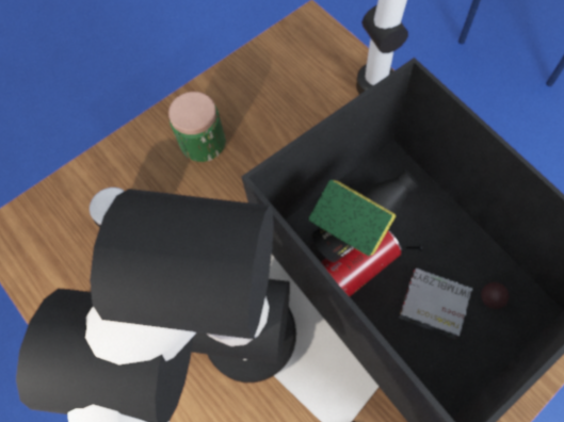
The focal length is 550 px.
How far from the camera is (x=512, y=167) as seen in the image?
2.338ft

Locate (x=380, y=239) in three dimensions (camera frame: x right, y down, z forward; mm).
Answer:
(128, 37, 714)

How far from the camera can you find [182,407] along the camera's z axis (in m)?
0.811

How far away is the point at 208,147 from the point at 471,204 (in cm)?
43.8

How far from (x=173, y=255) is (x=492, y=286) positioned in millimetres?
583

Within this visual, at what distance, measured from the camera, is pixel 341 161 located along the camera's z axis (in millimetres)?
870

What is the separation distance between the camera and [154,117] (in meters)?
1.002

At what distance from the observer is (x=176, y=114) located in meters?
0.877

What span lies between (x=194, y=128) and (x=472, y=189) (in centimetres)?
44.1

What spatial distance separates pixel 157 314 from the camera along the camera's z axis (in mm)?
397

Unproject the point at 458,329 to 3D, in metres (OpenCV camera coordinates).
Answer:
(0.258, 0.173, 0.797)

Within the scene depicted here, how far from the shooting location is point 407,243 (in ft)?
2.887

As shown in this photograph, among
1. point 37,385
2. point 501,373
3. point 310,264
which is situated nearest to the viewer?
point 37,385

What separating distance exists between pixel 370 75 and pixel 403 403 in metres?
0.538

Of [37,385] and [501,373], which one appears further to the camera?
[501,373]

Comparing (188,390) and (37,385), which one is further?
(188,390)

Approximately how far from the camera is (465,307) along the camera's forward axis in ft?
2.654
